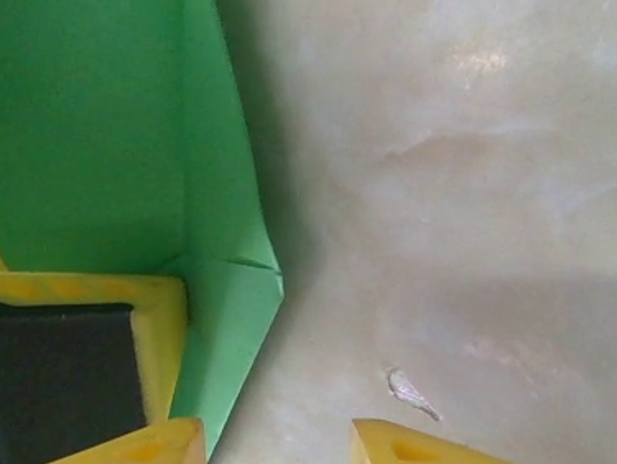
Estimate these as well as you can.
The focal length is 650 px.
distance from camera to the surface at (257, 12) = 129 millimetres
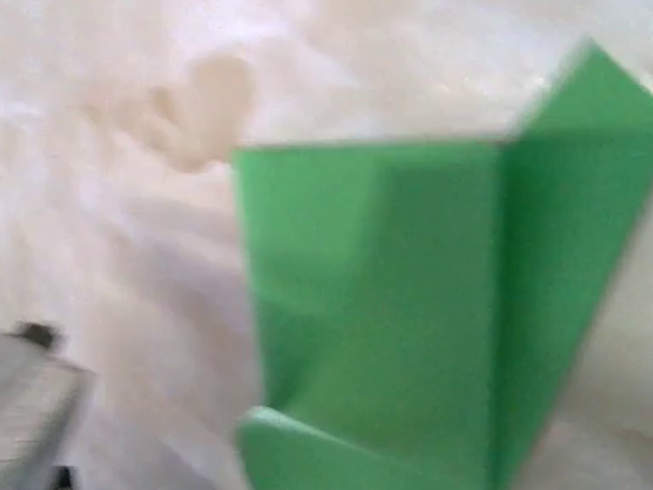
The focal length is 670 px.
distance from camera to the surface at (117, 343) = 204 millimetres
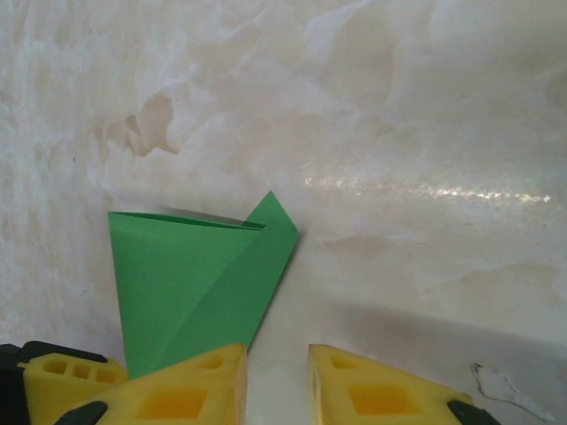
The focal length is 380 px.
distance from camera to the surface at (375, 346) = 106 millimetres
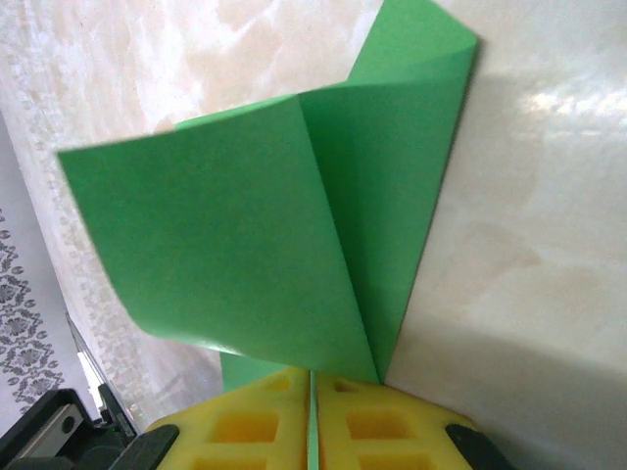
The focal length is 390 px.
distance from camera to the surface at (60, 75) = 205 millimetres
